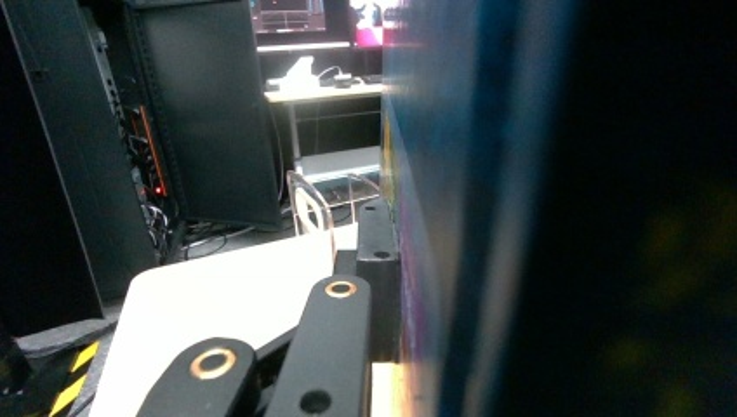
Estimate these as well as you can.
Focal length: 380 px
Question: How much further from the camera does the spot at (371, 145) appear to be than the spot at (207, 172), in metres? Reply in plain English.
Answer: With the spot at (207, 172) set to zero depth, the spot at (371, 145) sits at 0.32 m.

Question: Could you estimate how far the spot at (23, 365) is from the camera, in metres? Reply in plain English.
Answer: The estimated depth of the spot at (23, 365) from the camera is 1.12 m.

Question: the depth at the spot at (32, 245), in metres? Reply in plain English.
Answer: From where the picture was taken, the spot at (32, 245) is about 1.12 m away.

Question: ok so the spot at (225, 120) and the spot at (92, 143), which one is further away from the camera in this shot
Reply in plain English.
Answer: When the spot at (225, 120) and the spot at (92, 143) are compared by camera distance, the farther is the spot at (225, 120).

